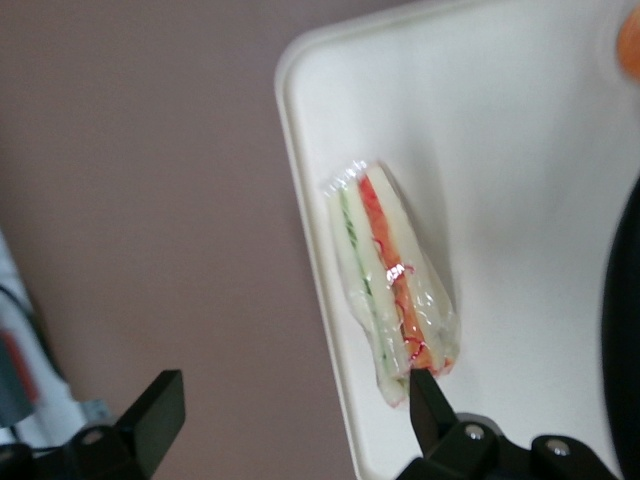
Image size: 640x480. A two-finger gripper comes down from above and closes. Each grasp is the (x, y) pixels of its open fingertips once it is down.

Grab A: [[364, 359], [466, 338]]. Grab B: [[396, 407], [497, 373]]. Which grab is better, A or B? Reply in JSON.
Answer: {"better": "A", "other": "misses"}

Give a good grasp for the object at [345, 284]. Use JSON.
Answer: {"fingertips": [[341, 315], [448, 271]]}

